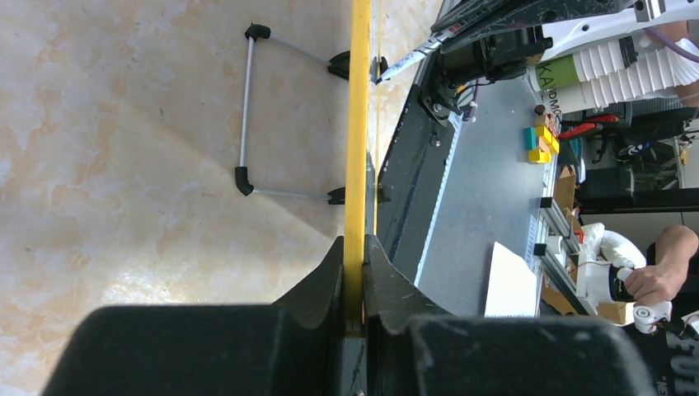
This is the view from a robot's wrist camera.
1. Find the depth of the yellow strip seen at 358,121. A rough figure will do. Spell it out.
five inches
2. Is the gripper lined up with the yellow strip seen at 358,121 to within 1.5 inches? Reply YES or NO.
NO
